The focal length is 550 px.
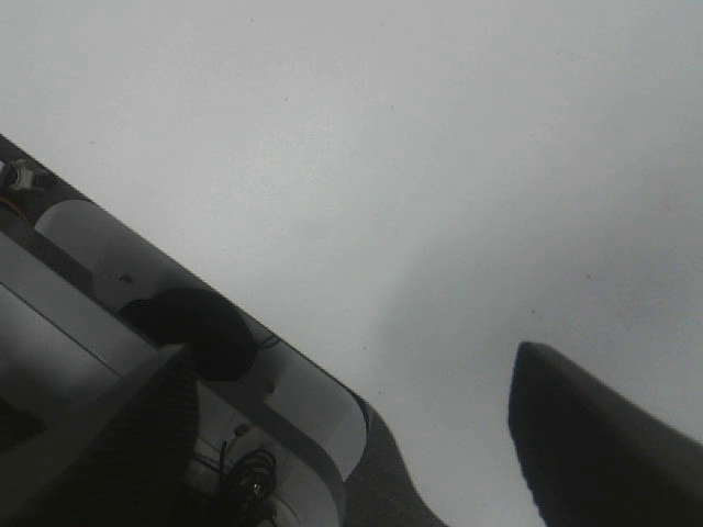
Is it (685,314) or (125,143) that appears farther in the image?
(125,143)

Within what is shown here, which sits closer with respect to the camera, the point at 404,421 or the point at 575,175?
the point at 575,175

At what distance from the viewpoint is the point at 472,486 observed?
9.78 inches

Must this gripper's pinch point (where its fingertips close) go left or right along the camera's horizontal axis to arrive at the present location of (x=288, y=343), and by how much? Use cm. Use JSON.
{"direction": "left", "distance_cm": 3.0}

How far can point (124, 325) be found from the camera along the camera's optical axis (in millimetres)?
505

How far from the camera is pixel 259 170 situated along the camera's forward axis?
251mm

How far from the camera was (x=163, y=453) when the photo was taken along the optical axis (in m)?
0.102

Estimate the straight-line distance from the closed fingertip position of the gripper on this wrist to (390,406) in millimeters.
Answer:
140

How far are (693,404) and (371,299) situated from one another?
140 mm

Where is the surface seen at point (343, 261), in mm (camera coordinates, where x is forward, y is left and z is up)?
(249, 3, -9)

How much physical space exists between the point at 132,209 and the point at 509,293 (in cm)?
17.9

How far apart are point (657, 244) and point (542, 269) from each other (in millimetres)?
45

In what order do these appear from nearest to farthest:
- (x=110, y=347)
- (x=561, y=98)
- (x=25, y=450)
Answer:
(x=25, y=450) < (x=561, y=98) < (x=110, y=347)

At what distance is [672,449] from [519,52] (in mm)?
183

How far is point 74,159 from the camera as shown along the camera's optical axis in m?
0.266

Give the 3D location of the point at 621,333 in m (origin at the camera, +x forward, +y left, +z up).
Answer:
(0.231, -0.113, -0.038)

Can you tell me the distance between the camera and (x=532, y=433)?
0.359ft

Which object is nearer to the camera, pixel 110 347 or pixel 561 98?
pixel 561 98

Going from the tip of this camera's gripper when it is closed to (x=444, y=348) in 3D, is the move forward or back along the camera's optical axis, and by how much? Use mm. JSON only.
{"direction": "forward", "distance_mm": 124}

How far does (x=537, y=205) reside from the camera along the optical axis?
23.1cm

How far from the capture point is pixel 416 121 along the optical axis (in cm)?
23.5

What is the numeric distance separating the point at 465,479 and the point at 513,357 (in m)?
0.060

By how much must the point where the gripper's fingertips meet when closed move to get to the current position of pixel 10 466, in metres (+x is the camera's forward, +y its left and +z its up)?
(-0.048, 0.045, 0.002)

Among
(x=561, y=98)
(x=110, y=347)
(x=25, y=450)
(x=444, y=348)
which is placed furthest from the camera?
(x=110, y=347)

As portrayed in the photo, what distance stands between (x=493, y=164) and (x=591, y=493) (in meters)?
0.163

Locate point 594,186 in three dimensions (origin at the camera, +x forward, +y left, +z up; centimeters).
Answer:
(22.6, -10.0, 2.3)

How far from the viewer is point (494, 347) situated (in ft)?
0.791
